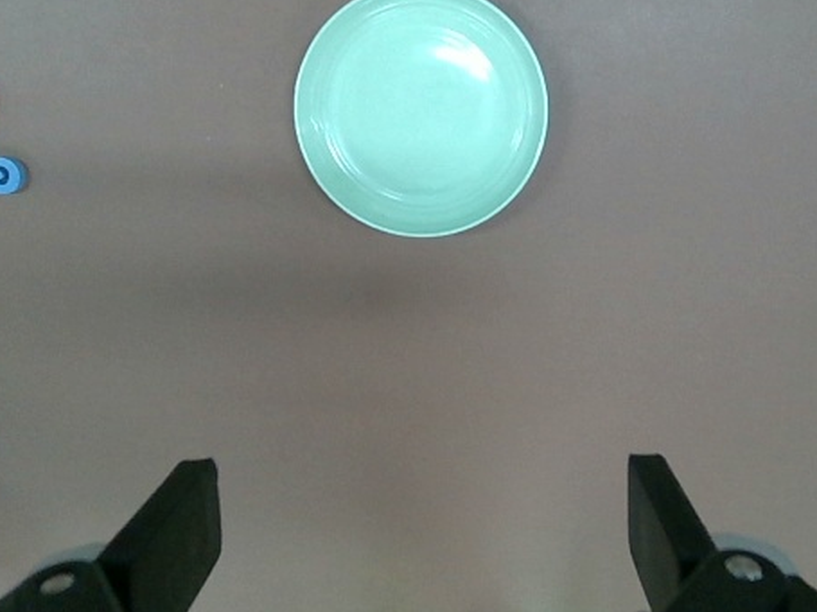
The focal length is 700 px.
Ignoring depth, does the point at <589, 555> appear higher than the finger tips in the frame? No.
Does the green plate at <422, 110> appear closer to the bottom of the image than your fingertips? No.
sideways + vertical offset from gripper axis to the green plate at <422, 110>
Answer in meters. To center the green plate at <422, 110> on the tool axis, the gripper moves 0.023m to the left and 0.098m up.
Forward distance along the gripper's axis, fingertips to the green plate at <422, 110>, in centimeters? About 41.3cm, forward only.
